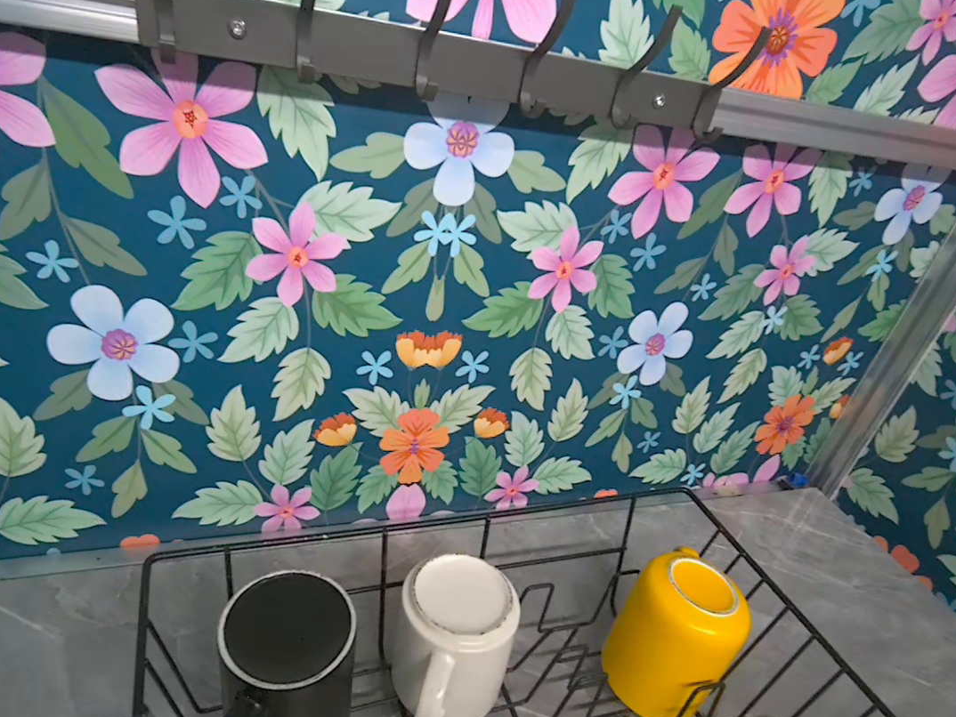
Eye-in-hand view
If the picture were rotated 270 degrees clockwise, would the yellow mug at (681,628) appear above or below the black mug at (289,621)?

Above.

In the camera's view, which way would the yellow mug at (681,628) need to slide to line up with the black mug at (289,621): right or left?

Left.

